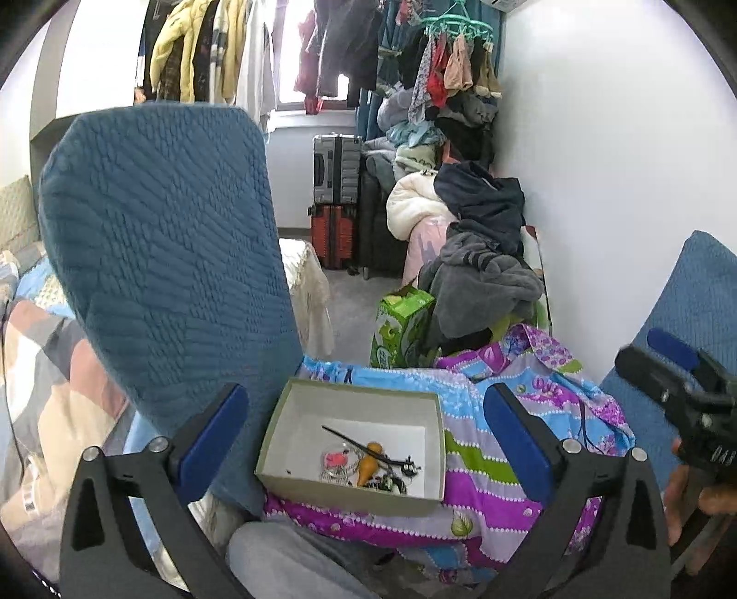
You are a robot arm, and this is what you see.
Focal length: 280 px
does the camera sit more than 0.6 meters from the spot at column 347, row 141
Yes or no?

Yes.

does the camera sit more than 1.5 meters from the spot at column 449, row 260
Yes or no?

No.

does the camera sit more than 0.58 meters from the spot at column 403, row 186
Yes or no?

Yes.

